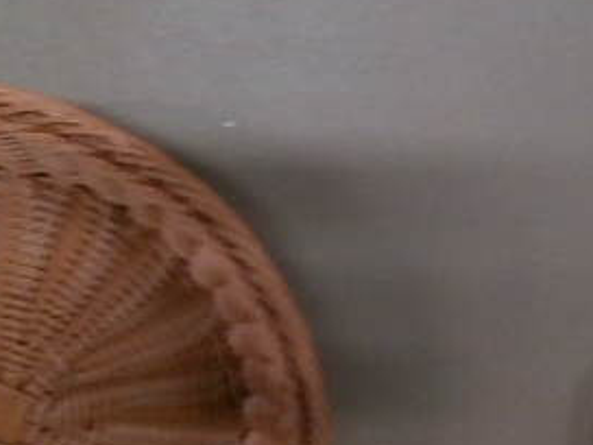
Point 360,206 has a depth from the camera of 386 mm.
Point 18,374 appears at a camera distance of 380 mm.
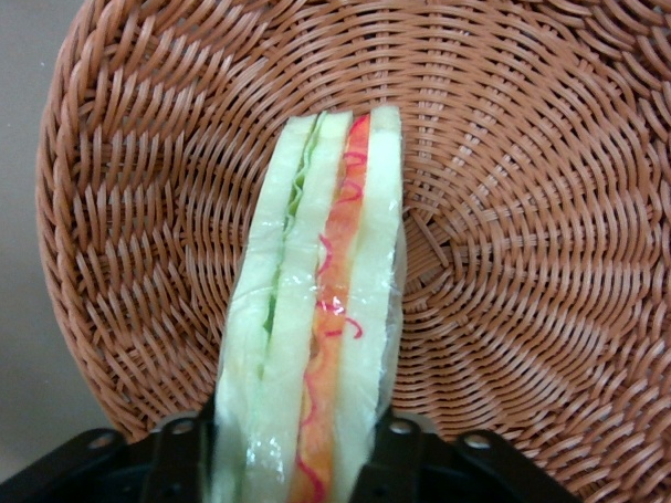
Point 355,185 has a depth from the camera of 143 mm.
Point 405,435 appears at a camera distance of 112 mm.
